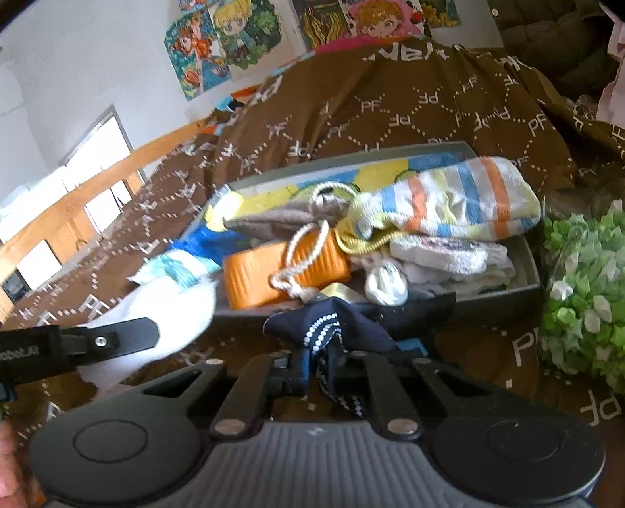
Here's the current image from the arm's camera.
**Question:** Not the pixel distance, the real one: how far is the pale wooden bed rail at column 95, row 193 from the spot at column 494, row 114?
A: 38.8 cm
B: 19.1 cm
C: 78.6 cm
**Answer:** C: 78.6 cm

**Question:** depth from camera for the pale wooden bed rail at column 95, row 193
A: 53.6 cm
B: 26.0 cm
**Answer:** A: 53.6 cm

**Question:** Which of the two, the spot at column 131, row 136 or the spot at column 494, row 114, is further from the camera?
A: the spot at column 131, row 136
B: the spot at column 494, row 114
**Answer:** A: the spot at column 131, row 136

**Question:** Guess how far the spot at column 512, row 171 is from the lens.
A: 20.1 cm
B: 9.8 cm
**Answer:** A: 20.1 cm

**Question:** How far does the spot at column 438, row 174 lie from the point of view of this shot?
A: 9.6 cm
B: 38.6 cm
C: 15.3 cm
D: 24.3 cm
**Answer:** D: 24.3 cm

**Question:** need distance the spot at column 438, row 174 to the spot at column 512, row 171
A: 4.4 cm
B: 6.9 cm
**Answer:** B: 6.9 cm

